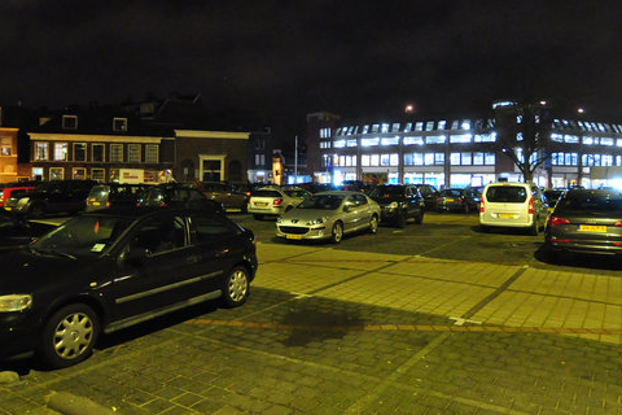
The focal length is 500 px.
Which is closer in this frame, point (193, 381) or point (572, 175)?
point (193, 381)

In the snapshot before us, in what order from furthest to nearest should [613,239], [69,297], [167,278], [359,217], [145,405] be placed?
[359,217], [613,239], [167,278], [69,297], [145,405]

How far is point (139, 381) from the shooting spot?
191 inches

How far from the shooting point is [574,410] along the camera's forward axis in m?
4.35

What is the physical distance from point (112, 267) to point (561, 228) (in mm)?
9373

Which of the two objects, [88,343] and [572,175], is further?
[572,175]

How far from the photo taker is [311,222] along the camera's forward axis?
47.0ft

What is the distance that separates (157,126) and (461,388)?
5432 cm

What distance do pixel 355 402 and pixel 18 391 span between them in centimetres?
308

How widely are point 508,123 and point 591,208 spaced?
46.4 metres

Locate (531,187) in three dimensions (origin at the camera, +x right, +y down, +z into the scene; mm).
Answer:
(7877, -753, 17896)

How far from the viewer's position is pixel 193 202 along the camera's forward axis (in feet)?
64.3

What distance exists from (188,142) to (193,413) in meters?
51.2

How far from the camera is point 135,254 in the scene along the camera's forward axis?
225 inches

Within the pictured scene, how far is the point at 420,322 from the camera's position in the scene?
6.86m

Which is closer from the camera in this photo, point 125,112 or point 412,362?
point 412,362

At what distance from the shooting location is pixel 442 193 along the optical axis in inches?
1166

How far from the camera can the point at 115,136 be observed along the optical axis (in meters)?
50.4

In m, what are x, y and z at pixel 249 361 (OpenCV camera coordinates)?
(-0.66, 1.62, 5.45)

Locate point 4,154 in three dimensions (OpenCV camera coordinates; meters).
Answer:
(-29.39, -5.09, 47.17)

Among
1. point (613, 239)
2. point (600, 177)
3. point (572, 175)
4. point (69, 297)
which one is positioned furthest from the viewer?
point (572, 175)

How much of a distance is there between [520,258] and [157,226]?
9.34 metres

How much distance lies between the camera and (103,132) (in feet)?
164
